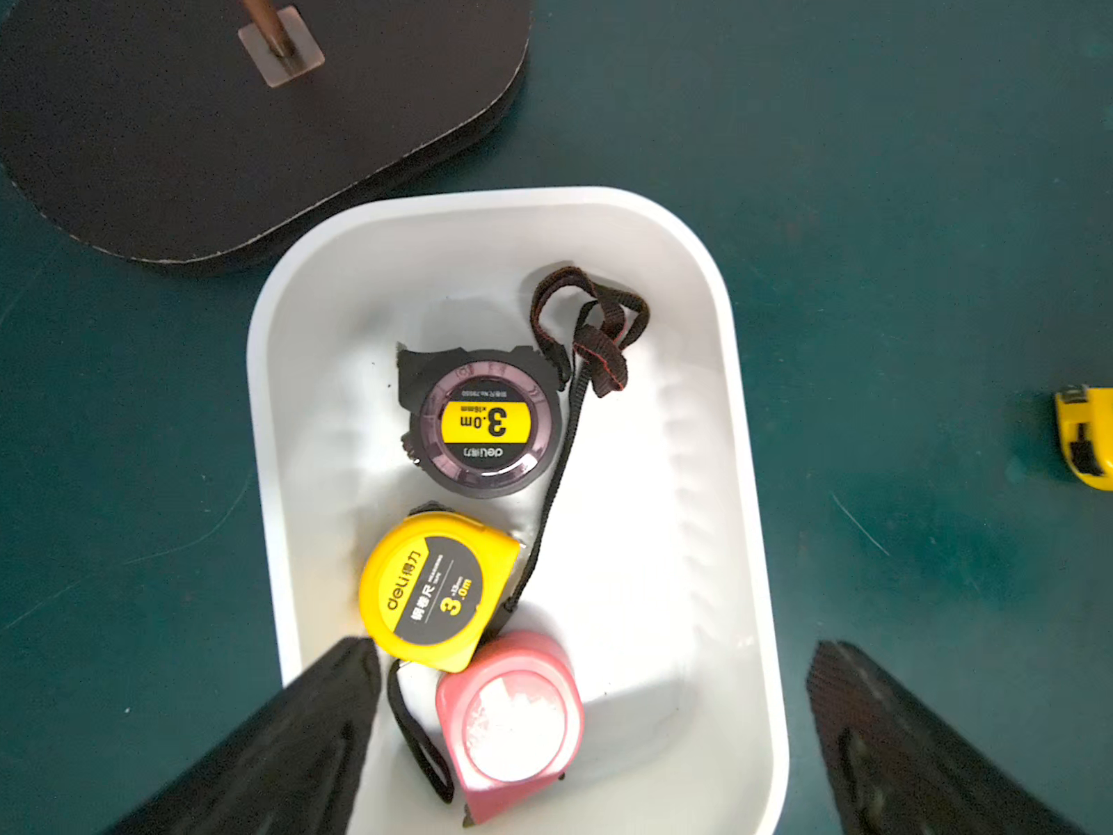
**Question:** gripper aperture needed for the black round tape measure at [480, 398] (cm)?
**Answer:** Roughly 5.8 cm.

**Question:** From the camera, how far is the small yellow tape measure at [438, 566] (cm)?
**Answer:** Roughly 18.8 cm.

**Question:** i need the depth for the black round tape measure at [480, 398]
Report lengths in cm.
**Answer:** Roughly 18.3 cm.

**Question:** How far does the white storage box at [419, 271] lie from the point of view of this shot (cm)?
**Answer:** Roughly 19.5 cm.

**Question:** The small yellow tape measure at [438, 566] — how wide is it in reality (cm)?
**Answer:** Roughly 5.3 cm.

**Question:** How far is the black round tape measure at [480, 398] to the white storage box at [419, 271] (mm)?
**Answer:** Roughly 59 mm.

